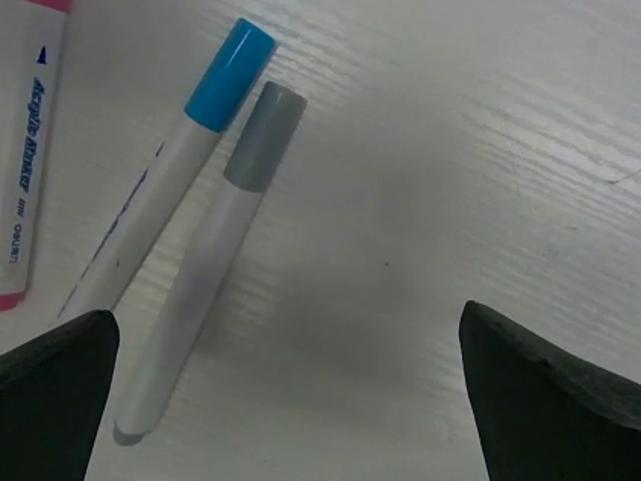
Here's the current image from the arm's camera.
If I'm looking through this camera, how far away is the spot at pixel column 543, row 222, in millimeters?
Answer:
Approximately 175mm.
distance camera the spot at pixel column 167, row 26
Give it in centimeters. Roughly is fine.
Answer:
It's 17cm away.
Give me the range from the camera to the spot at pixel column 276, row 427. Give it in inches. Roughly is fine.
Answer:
It's 8in away.
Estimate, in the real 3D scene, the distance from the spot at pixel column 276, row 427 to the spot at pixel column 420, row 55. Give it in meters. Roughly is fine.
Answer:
About 0.12m.
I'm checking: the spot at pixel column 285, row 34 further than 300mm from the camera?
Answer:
no
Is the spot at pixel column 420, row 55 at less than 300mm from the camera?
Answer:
yes
